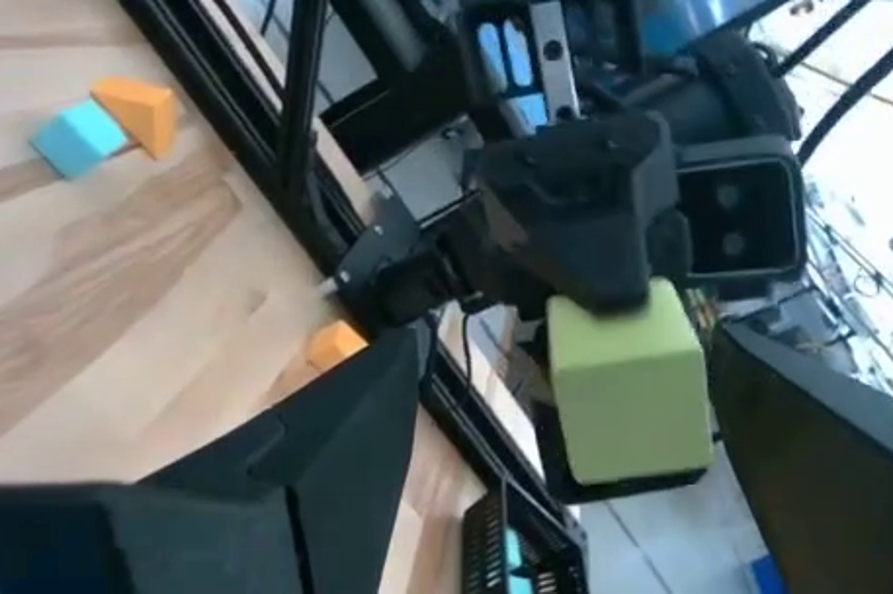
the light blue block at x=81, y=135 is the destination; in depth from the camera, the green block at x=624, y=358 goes farther
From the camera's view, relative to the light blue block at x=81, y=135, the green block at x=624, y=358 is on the right.
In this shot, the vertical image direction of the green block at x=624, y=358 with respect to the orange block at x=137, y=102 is down.
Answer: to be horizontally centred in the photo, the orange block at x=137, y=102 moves right.
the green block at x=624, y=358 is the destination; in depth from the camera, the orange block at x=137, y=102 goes closer
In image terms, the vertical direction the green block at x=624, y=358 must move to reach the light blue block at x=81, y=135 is up.
